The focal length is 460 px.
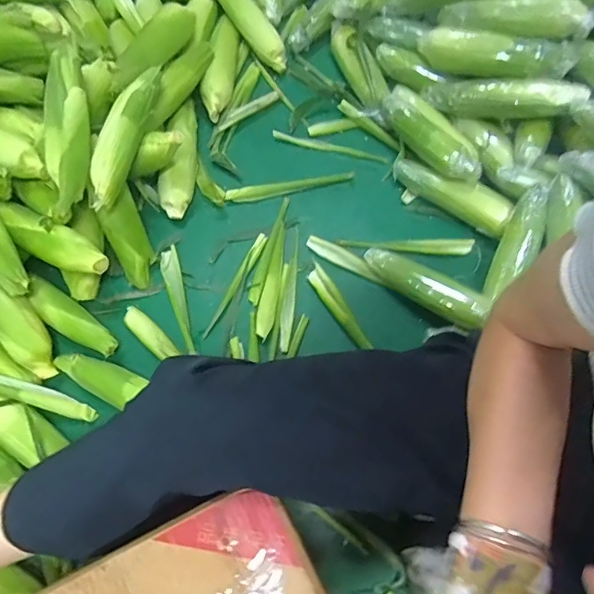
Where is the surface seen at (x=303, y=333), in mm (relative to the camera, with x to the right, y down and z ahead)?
(9, 55, 682)

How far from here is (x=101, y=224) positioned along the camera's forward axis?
0.681m

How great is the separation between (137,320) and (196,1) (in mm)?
546

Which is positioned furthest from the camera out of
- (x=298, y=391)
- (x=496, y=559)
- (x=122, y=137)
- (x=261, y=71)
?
(x=261, y=71)

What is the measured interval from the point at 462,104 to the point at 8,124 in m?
0.673

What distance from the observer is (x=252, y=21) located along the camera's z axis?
0.781 meters

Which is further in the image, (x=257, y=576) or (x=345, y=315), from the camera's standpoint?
(x=345, y=315)

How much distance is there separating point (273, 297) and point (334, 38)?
1.563ft

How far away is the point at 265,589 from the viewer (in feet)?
1.364

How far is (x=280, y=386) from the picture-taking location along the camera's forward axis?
41.5 cm

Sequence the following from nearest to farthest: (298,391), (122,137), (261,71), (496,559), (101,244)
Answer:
(496,559) < (298,391) < (122,137) < (101,244) < (261,71)

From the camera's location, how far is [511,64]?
68.3cm

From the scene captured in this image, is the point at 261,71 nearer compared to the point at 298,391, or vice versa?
the point at 298,391

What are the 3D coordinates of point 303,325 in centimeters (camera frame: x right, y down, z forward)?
(0.9, 4.3, 68.2)

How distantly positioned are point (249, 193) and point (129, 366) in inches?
12.84

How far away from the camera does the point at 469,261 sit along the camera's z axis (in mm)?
720

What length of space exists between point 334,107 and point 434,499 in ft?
2.094

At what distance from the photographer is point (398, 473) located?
1.435 ft

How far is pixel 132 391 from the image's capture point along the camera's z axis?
622 mm

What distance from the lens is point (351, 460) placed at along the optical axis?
43.2 cm

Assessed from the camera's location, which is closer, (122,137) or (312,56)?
(122,137)

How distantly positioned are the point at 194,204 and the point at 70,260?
0.705 ft

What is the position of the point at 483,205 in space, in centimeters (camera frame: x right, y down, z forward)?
(28.8, -14.2, 70.1)
